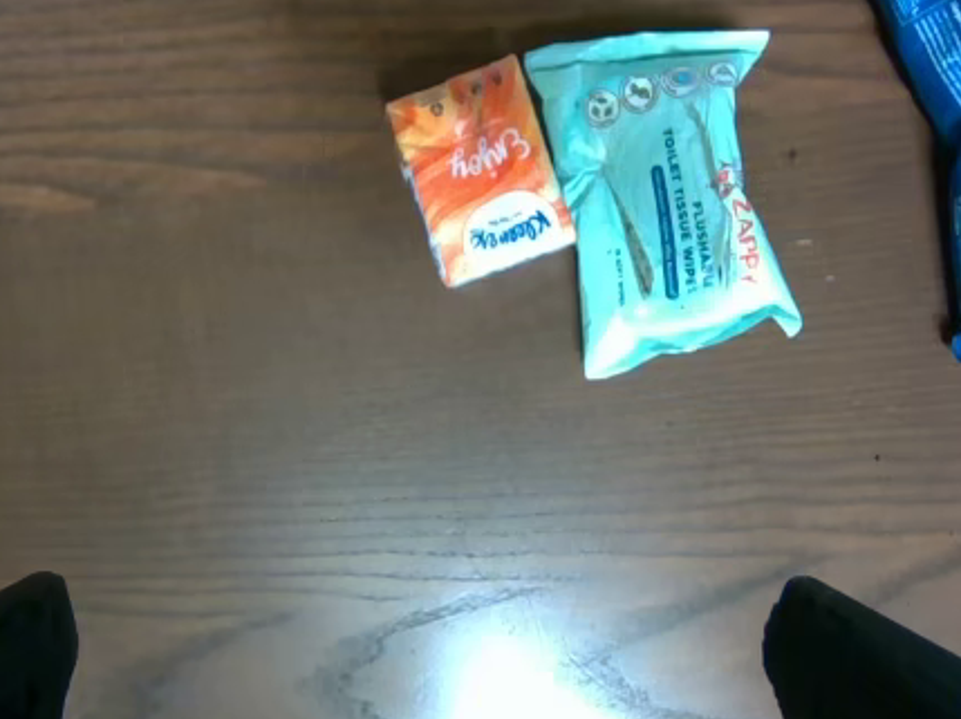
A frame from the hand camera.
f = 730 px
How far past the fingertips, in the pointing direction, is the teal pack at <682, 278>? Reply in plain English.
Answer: In the pointing direction, the distance still to close between the jaws and the teal pack at <682, 278> is 17.4 cm.
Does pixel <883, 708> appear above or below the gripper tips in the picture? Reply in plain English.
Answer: In the picture, pixel <883, 708> is below the gripper tips.
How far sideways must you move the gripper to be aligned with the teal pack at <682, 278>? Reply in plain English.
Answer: To be in line with the teal pack at <682, 278>, the fingertips should slide 9.5 cm right.
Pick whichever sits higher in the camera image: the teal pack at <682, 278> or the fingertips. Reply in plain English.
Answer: In the camera image, the teal pack at <682, 278> appears higher than the fingertips.
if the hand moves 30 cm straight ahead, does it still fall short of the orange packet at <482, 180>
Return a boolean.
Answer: False
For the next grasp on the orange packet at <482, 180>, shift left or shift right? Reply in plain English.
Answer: To center on the orange packet at <482, 180>, the arm must translate right.
